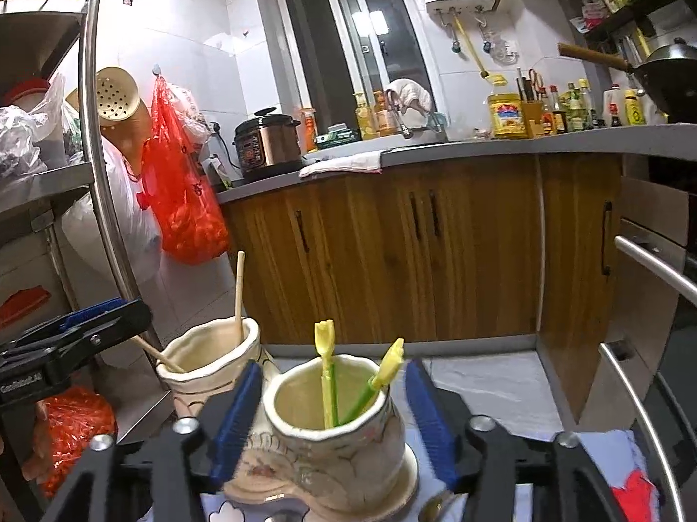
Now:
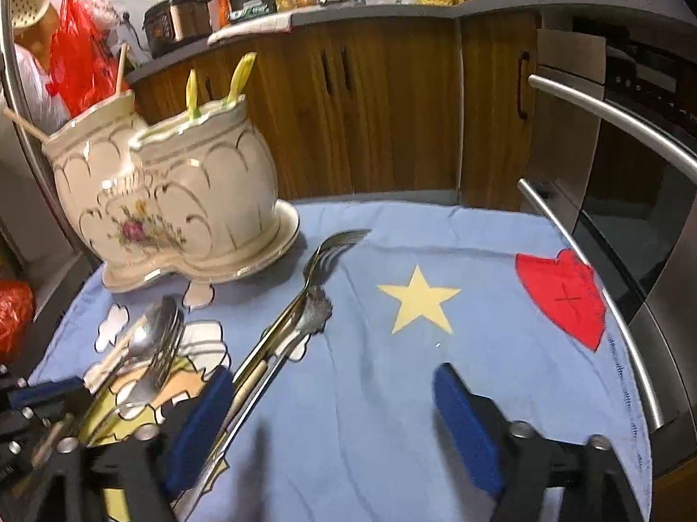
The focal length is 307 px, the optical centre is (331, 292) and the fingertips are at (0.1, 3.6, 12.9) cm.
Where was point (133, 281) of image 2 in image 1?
[254, 499]
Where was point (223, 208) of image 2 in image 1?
[363, 487]
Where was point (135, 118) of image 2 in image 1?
[265, 359]
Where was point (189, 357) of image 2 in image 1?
out of view
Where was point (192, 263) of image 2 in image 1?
[320, 502]
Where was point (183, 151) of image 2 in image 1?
[334, 450]
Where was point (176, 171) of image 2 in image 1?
[324, 462]
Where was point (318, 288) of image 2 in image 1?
out of view
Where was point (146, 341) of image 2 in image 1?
out of view
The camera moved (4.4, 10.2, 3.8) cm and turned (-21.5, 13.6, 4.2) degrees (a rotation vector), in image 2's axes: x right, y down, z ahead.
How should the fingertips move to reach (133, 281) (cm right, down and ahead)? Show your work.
In image 1: (254, 499)
Lens distortion: too large to triangulate
Depth ≈ 20.0 cm
Right of the camera ≈ -15.2 cm
Down from the camera ≈ -0.8 cm
From the fingertips = (right, down, depth) − fingertips = (-15.2, -0.8, 20.0) − (0.1, 3.6, 12.9) = (-15.3, -4.4, 7.1) cm
Between the fingers? no
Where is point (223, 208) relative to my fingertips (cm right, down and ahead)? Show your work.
In image 1: (363, 487)
Lens distortion: too large to triangulate
Depth ≈ 16.1 cm
Right of the camera ≈ -6.1 cm
Down from the camera ≈ -4.7 cm
From the fingertips = (right, down, depth) − fingertips = (-6.1, -4.7, 16.1) − (0.1, 3.6, 12.9) = (-6.2, -8.3, 3.2) cm
Between the fingers? no
